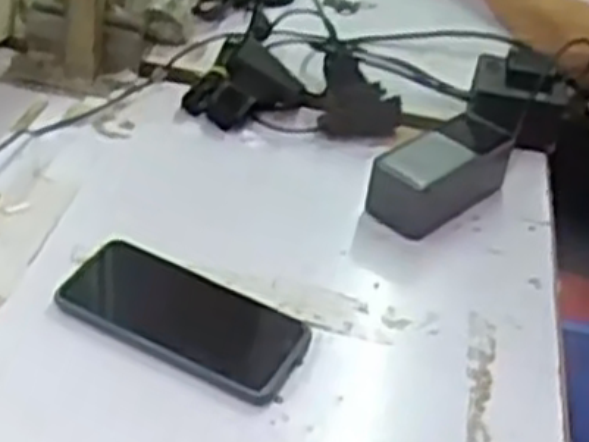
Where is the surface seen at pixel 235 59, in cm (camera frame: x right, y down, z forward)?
(-5.3, -14.6, 93.2)

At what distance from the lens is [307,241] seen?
0.79 metres

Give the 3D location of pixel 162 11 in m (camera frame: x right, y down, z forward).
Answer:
(-0.123, -0.195, 0.956)

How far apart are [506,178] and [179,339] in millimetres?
348

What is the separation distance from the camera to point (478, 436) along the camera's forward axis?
2.156ft

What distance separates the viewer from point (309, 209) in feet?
2.71

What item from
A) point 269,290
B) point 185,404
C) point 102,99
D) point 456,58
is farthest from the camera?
point 456,58

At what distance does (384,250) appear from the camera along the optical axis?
2.648 ft

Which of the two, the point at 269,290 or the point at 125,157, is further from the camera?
the point at 125,157

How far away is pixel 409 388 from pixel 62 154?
13.24 inches

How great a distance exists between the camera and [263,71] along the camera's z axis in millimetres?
927

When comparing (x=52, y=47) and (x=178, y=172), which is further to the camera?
(x=52, y=47)

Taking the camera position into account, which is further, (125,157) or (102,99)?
(102,99)

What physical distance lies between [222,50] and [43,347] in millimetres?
378

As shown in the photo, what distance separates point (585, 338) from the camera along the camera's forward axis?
0.99 m

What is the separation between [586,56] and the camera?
986mm

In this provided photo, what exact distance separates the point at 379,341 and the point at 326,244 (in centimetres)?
10.7

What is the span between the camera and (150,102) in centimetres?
90.7

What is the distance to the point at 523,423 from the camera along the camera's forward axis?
26.28 inches

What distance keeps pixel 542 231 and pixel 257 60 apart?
0.29 m

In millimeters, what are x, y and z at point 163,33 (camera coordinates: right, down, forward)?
(-122, -175, 959)

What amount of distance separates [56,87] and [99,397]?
37.7cm

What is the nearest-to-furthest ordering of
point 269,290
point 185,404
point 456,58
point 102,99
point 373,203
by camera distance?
point 185,404 → point 269,290 → point 373,203 → point 102,99 → point 456,58
